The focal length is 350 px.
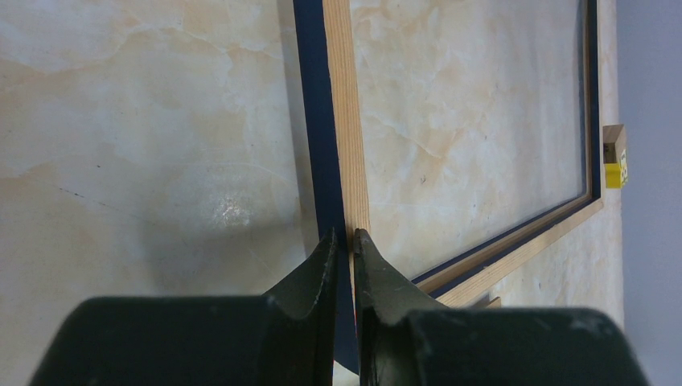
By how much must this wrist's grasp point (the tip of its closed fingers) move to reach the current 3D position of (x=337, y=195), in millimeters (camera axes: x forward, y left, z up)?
(4, 4, 18)

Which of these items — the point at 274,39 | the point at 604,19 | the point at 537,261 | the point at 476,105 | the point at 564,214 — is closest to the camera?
the point at 274,39

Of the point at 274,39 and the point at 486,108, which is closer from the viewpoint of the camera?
the point at 274,39

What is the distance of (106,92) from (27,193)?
0.036m

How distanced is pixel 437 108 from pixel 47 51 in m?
0.192

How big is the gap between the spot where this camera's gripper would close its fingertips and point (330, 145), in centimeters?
4.1

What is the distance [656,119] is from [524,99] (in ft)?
1.485

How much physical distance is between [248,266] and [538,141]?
1.028 feet

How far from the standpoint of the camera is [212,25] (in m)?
0.128

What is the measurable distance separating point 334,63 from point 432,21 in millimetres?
105

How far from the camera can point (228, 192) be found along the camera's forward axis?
133mm

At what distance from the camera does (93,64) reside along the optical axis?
0.343 ft

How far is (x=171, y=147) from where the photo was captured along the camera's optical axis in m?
0.120

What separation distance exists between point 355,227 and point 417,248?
7.1cm

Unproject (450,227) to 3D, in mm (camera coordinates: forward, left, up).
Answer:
(237, -71, -23)

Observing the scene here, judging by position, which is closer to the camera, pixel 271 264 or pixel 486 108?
pixel 271 264

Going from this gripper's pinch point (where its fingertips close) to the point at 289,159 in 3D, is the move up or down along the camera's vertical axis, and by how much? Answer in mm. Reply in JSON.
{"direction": "up", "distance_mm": 34}

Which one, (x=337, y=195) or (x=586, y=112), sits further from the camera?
(x=586, y=112)

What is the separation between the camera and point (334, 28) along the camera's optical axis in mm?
150

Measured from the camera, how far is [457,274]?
0.236 meters

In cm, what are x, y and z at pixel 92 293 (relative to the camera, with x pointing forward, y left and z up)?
(10.5, 7.8, -3.1)

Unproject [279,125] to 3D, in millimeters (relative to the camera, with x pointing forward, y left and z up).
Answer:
(148, 29, 29)

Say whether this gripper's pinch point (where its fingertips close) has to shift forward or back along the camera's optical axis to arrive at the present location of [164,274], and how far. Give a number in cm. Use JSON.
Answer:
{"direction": "back", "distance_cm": 3.1}

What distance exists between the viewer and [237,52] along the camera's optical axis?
5.30 inches

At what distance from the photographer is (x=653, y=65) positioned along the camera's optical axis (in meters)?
0.575

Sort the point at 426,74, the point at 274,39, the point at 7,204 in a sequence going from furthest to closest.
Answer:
the point at 426,74, the point at 274,39, the point at 7,204

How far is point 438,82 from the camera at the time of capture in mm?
224
